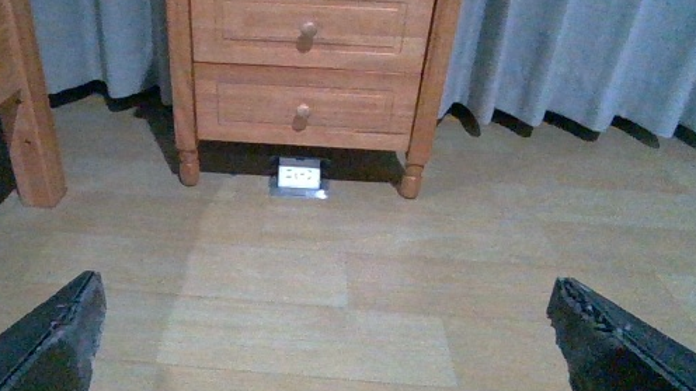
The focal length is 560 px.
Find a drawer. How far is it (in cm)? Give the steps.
Position in the image: (254, 20)
Opposite edges: (192, 15), (429, 28)
Apparent span = √((429 - 192)² + (28 - 15)²) = 237 px
Physical span ≈ 36.8 cm
Distance = focal length · physical span / apparent span = 560 · 36.8 / 237 = 87.0 cm
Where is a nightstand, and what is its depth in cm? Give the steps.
Position in the image: (313, 6)
Opposite edges: (168, 28), (451, 46)
Apparent span = √((451 - 168)² + (46 - 28)²) = 284 px
Physical span ≈ 44.3 cm
Distance = focal length · physical span / apparent span = 560 · 44.3 / 284 = 87.4 cm
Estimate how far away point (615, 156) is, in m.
1.232
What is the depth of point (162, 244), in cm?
93.6
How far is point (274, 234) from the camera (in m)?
0.963
